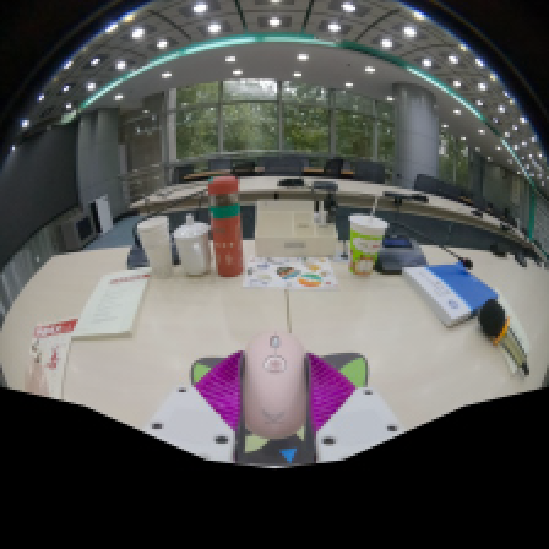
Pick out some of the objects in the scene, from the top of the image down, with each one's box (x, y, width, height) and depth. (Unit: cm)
- red thermos bottle: [208, 176, 35, 101]; 42.9 cm
- black microphone: [385, 191, 44, 15]; 148.2 cm
- beige box: [255, 201, 83, 56]; 57.8 cm
- white lidded mug: [174, 213, 37, 61]; 43.1 cm
- white paper cup: [348, 213, 39, 61]; 41.9 cm
- white paper cup: [137, 216, 35, 63]; 42.1 cm
- colorful sticker sheet: [243, 257, 95, 32]; 50.1 cm
- white paper booklet: [74, 267, 76, 71]; 36.2 cm

